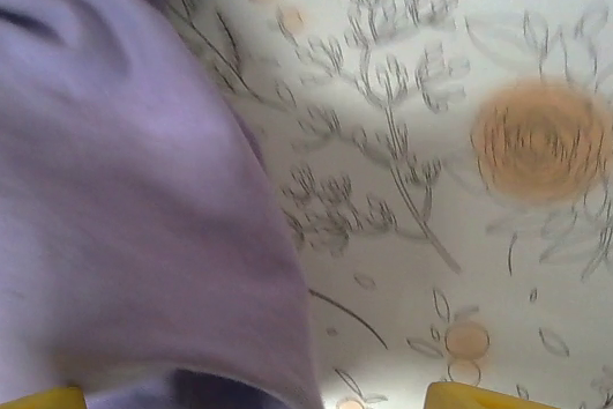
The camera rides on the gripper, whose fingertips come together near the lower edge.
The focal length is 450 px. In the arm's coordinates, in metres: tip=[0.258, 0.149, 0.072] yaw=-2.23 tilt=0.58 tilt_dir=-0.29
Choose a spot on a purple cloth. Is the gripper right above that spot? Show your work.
Purple cloth: pixel (81, 228)
Where the gripper would land: (259, 402)
Gap right in the picture: about -0.037 m
Gap up in the picture: about 0.038 m
Picture right, in the arm's axes = (cos(yaw), sin(yaw)) = (cos(-2.23), sin(-2.23)) = (-0.612, -0.790)
Picture up, in the arm's axes = (-sin(yaw), cos(yaw)) = (0.790, -0.612)
Move = gap right * picture right + gap up * picture up = -0.037 * (-0.612, -0.790) + 0.038 * (0.790, -0.612) = (0.053, 0.006) m
Goal = tip + move = (0.258, 0.149) + (0.053, 0.006) = (0.311, 0.155) m
Distance to move = sqrt(0.053^2 + 0.006^2) = 0.053 m
Lined up (within 0.02 m)? 0.053 >= 0.02, so no
